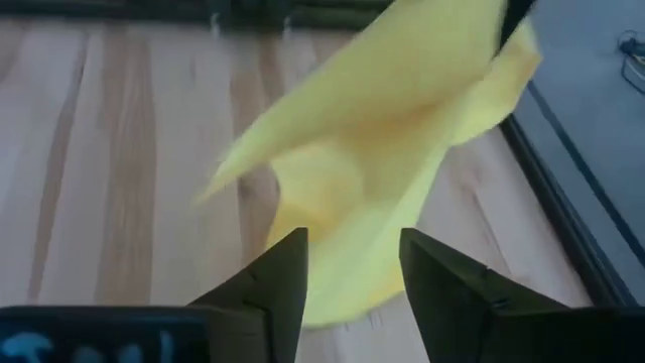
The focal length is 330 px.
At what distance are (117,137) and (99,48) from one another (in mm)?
153

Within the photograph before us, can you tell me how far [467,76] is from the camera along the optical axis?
98 mm

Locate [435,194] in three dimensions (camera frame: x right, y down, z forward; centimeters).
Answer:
(14.6, 1.4, 42.4)

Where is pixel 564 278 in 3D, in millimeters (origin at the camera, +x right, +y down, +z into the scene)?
(298, 118, 400)

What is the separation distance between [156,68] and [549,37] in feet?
8.900

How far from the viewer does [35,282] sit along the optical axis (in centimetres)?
29.1

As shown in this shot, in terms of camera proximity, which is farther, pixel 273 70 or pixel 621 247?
pixel 621 247

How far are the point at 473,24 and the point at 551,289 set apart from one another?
1.360ft

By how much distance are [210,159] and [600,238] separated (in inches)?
70.46

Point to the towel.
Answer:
(373, 151)

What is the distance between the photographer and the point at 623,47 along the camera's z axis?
237.3 cm

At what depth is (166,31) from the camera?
0.473m

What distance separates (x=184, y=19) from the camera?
0.484 m

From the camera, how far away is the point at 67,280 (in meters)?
0.297

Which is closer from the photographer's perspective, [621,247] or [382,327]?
[382,327]

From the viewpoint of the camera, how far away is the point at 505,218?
42.7 centimetres

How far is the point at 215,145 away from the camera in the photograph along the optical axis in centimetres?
39.6
